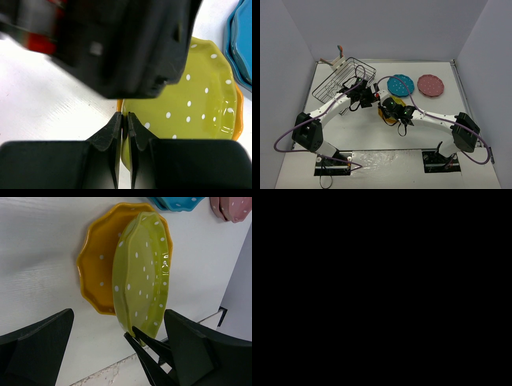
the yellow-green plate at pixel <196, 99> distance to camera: 19.7 cm.
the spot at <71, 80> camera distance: 25.8 cm.
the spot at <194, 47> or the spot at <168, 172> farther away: The spot at <194, 47>.
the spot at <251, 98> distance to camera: 25.5 cm.
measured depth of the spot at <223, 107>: 22.1 cm.
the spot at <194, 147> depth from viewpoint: 3.3 cm.
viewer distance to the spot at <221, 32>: 26.1 cm.
